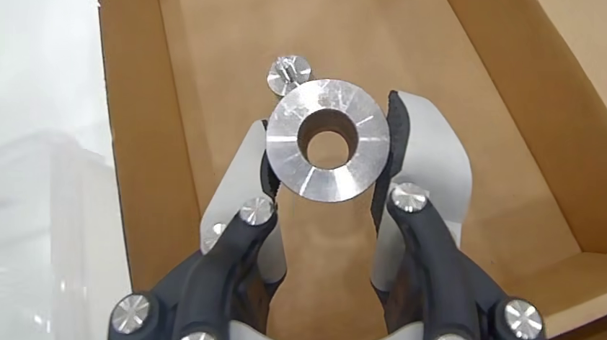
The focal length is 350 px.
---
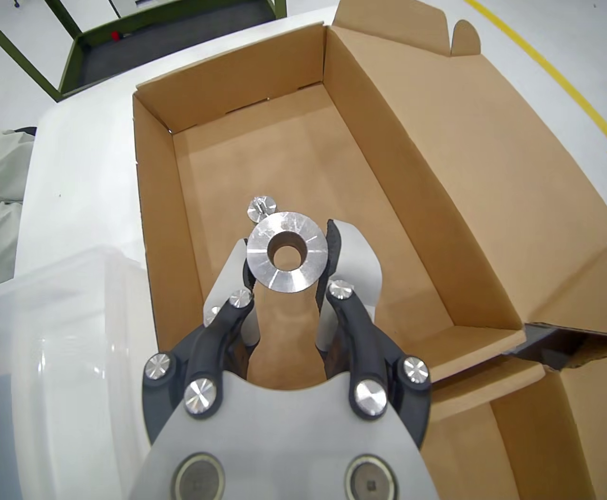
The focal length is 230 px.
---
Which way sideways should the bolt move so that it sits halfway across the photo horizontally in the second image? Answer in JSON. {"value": "right"}
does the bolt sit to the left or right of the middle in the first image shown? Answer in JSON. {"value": "left"}
